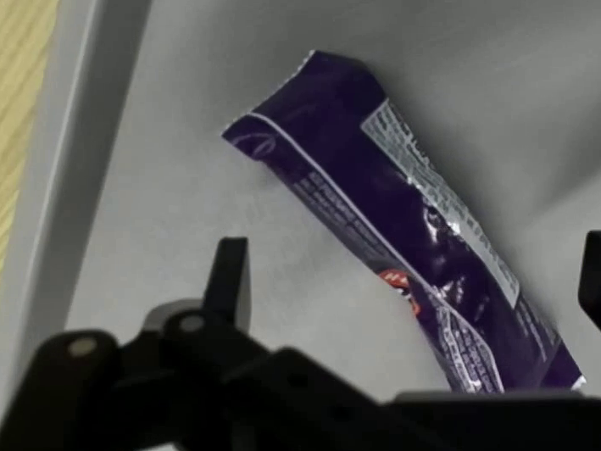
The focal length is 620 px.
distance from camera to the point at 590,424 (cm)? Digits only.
8.9
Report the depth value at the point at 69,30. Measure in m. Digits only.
0.168
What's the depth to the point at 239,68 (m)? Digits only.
0.183
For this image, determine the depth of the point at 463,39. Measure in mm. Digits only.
176
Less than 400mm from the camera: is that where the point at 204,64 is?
yes
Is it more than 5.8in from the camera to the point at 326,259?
yes
